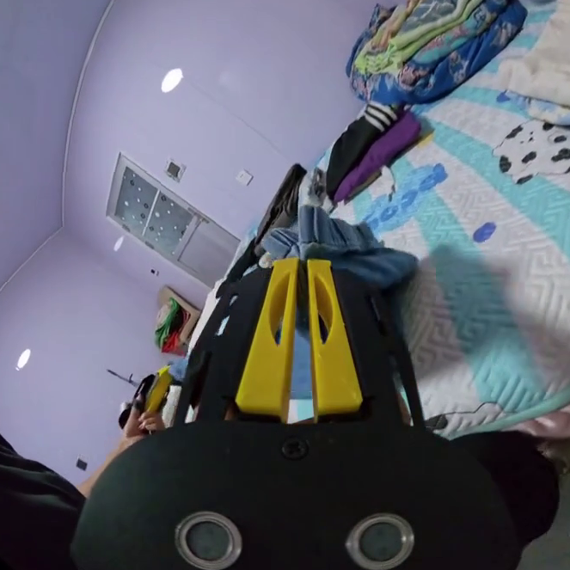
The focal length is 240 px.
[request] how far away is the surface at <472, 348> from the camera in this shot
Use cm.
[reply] Approximately 17.8cm
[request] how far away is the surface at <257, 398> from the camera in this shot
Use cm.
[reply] Approximately 6.4cm
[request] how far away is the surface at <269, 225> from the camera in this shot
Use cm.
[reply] Approximately 80.4cm
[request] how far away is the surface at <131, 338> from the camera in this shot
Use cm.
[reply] Approximately 238.1cm
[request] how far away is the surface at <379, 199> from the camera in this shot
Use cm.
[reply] Approximately 48.2cm
